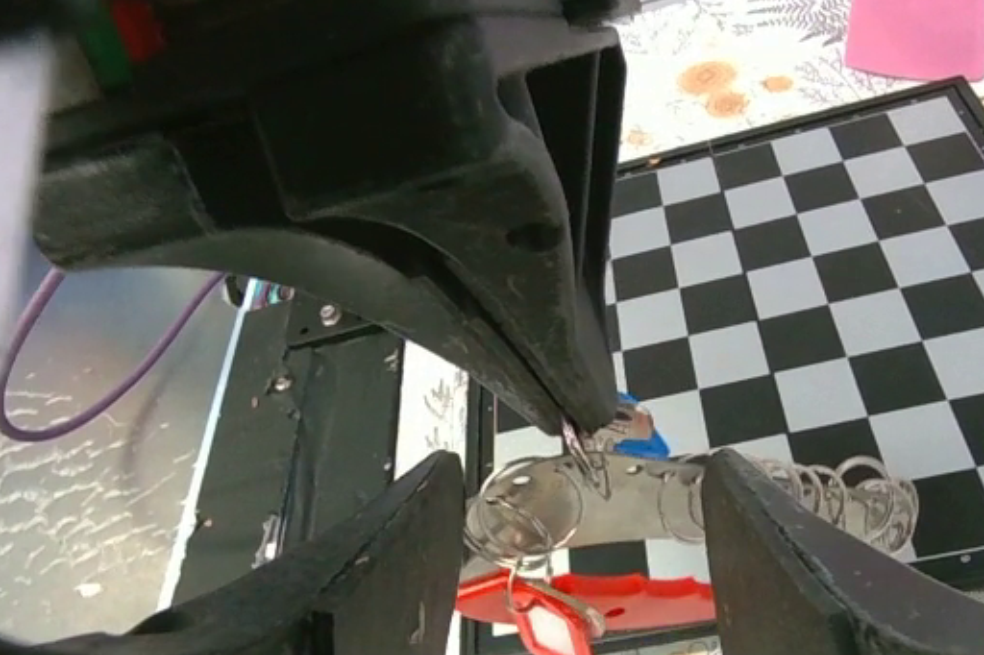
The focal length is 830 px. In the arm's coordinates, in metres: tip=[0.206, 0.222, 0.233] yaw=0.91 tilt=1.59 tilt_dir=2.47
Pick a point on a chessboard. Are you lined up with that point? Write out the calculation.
Chessboard: at (863, 310)
Where the gripper would land if lowered straight down: (581, 464)
Gap right in the image ≈ 0.089 m
Gap up in the image ≈ 0.206 m
Image right, in the arm's axes = (cos(yaw), sin(yaw)) = (cos(0.91), sin(0.91)) = (0.614, 0.790)
Image up, in the arm's axes = (-sin(yaw), cos(yaw)) = (-0.790, 0.614)
Move = gap right · image right + gap up · image up = 0.089 · (0.614, 0.790) + 0.206 · (-0.790, 0.614) = (-0.108, 0.197) m
New position = tip + move = (0.206, 0.222) + (-0.108, 0.197) = (0.098, 0.419) m
Length of the move = √((-0.108)² + 0.197²) = 0.225 m
Lined up (within 0.02 m)? 0.225 ≥ 0.02, so no
